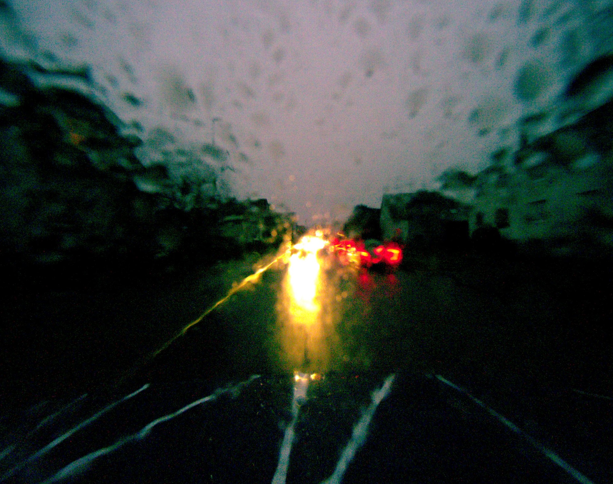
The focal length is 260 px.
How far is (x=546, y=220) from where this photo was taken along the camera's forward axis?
684 inches

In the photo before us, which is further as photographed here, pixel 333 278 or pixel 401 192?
pixel 401 192

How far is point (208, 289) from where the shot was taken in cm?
861

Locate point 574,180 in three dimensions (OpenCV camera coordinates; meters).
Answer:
(15.07, -3.44, 14.99)

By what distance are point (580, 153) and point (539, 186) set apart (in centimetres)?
314

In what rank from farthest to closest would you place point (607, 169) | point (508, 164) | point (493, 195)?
1. point (493, 195)
2. point (508, 164)
3. point (607, 169)

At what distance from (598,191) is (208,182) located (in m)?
19.5

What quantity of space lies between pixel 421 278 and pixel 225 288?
797 cm

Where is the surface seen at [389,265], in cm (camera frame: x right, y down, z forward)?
(369, 106, 1185)

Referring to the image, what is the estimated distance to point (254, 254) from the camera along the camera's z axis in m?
26.6

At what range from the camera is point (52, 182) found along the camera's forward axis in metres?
9.17

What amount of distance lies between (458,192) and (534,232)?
96.8ft

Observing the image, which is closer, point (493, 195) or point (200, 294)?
point (200, 294)

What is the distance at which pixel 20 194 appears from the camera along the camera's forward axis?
26.7 ft

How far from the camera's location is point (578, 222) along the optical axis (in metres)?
14.8

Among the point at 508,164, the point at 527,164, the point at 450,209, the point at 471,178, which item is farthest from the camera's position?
the point at 450,209

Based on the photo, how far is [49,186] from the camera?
356 inches

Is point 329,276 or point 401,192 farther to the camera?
point 401,192

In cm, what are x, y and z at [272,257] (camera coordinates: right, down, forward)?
(-308, 139, 2314)

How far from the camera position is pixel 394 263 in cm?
1182

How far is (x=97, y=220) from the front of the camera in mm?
11135

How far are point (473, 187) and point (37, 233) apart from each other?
105ft

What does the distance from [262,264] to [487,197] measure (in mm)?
21148
